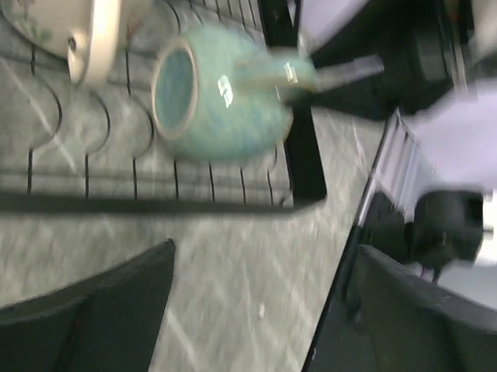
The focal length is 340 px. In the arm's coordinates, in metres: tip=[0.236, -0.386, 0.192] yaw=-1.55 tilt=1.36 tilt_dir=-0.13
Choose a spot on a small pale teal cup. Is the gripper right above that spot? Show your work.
Small pale teal cup: pixel (220, 88)
Spot straight below the gripper: (141, 302)
Error right in the picture ~ -0.008 m, after correcting for the viewing angle (in raw pixels, the point is right of the landing spot)
Error up in the picture ~ 0.124 m
Picture right, in the arm's axes = (cos(yaw), sin(yaw)) = (cos(-1.55), sin(-1.55)) = (0.021, -1.000)
Picture up, in the arm's axes = (-sin(yaw), cos(yaw)) = (1.000, 0.021)
Move = error right * picture right + error up * picture up = -0.008 * (0.021, -1.000) + 0.124 * (1.000, 0.021) = (0.124, 0.011) m
Goal = tip + move = (0.236, -0.386) + (0.124, 0.011) = (0.360, -0.375) m
Length of the move = sqrt(0.124**2 + 0.011**2) = 0.124 m
Lined up (within 0.02 m)? 0.124 >= 0.02, so no
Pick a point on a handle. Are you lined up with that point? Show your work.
Handle: pixel (284, 71)
Spot straight below the gripper: (141, 302)
Error right in the picture ~ 0.021 m
Error up in the picture ~ 0.133 m
Picture right, in the arm's axes = (cos(yaw), sin(yaw)) = (cos(-1.55), sin(-1.55)) = (0.021, -1.000)
Picture up, in the arm's axes = (-sin(yaw), cos(yaw)) = (1.000, 0.021)
Move = error right * picture right + error up * picture up = 0.021 * (0.021, -1.000) + 0.133 * (1.000, 0.021) = (0.133, -0.018) m
Goal = tip + move = (0.236, -0.386) + (0.133, -0.018) = (0.369, -0.404) m
Length of the move = sqrt(0.133**2 + (-0.018)**2) = 0.134 m
Lined up (within 0.02 m)? 0.134 >= 0.02, so no
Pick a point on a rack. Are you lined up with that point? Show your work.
Rack: pixel (82, 152)
Spot straight below the gripper: (141, 302)
Error right in the picture ~ -0.071 m
Error up in the picture ~ 0.113 m
Picture right, in the arm's axes = (cos(yaw), sin(yaw)) = (cos(-1.55), sin(-1.55)) = (0.021, -1.000)
Picture up, in the arm's axes = (-sin(yaw), cos(yaw)) = (1.000, 0.021)
Move = error right * picture right + error up * picture up = -0.071 * (0.021, -1.000) + 0.113 * (1.000, 0.021) = (0.112, 0.073) m
Goal = tip + move = (0.236, -0.386) + (0.112, 0.073) = (0.348, -0.313) m
Length of the move = sqrt(0.112**2 + 0.073**2) = 0.134 m
Lined up (within 0.02 m)? 0.134 >= 0.02, so no
